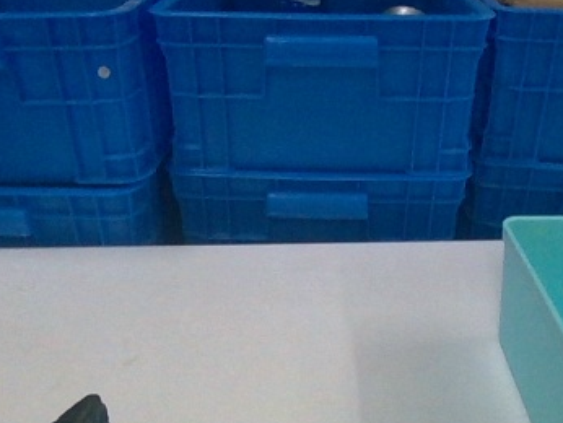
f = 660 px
Operator: Guess how far the point at (363,61) is from the lens.
Robot: about 0.600 meters
Operator: does the camera sit more than 0.49 meters from the box seen at (542,339)
Robot: no
Operator: Give me the range from the camera to the point at (235,191).
Robot: about 0.684 meters
Operator: need distance the box seen at (542,339) to the point at (69,270)
Robot: about 0.421 meters
Operator: I want to know how far the point at (300,404) is from the point at (363,61).
Robot: about 0.316 meters
